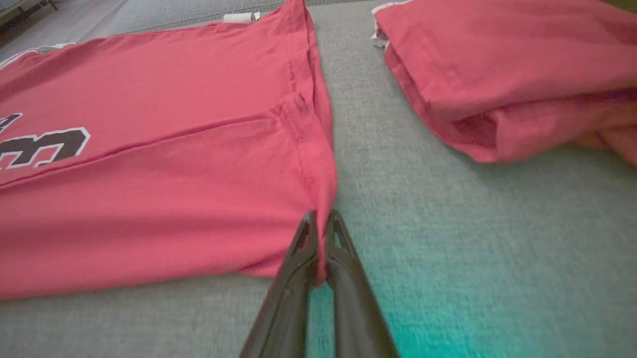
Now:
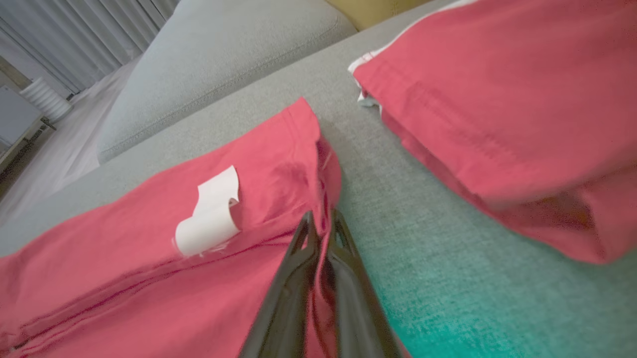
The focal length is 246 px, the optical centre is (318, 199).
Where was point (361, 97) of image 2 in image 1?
[374, 36]
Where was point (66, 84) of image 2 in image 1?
out of view
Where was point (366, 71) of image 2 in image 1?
[385, 13]
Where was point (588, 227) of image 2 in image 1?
[493, 146]
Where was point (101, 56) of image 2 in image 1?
out of view
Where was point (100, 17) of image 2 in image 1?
out of view
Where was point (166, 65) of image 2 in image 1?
out of view
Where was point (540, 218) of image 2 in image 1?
[466, 136]
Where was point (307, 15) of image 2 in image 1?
out of view
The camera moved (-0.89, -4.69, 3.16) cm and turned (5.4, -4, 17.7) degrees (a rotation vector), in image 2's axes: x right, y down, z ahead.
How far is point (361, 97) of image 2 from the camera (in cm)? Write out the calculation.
Same point in image 1: (374, 36)
Lens distortion: small
Corrected for the turn = (374, 36) rotated by (-5.4, 4, -17.7) degrees = (342, 55)
Parallax in y = 55 - 97 = -42 px
Pixels from centre = 55 - 199 = -144 px
Depth = (focal length · move down - pixels from centre · move ahead) / parallax = (246 · (-4.69) - (-144) · 3.16) / (-42) = (-1153.74 - (-455.04)) / (-42) = -698.7 / (-42) = 16.6 cm
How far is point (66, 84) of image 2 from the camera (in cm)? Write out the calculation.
Same point in image 1: out of view, so can't triangulate
Depth by eye ≈ 280.4 cm
